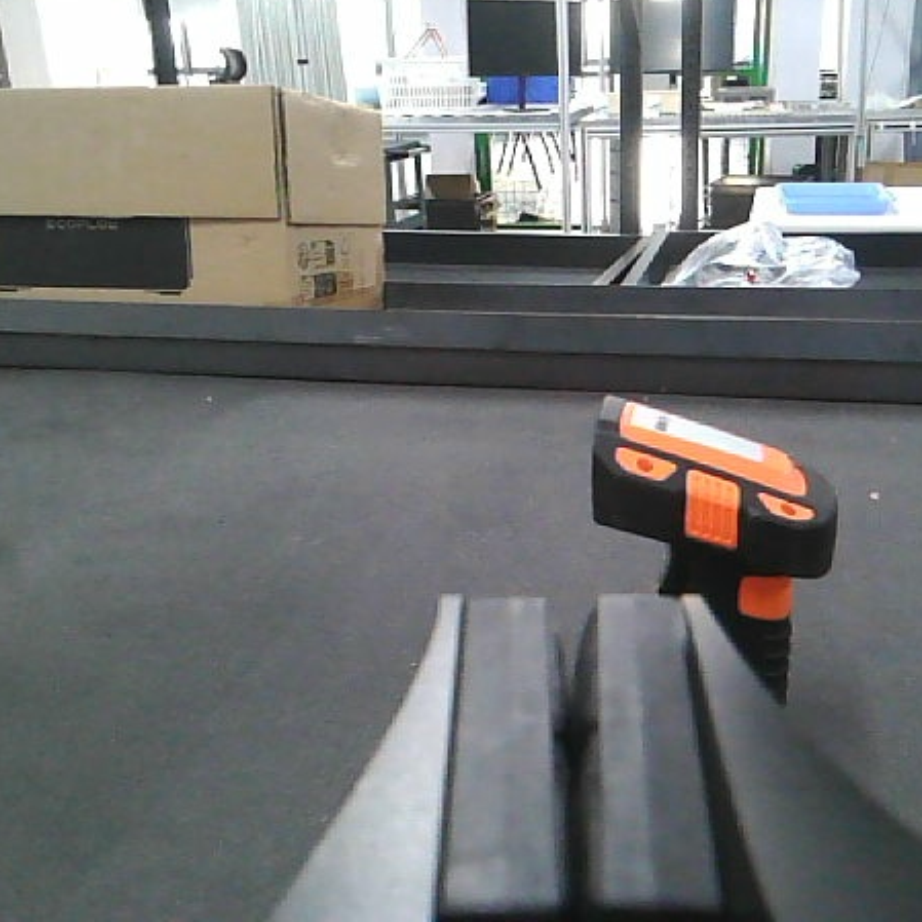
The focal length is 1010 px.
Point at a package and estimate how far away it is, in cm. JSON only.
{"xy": [750, 255], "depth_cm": 171.7}
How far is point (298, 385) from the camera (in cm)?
105.2
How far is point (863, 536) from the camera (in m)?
0.702
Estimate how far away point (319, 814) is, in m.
0.464
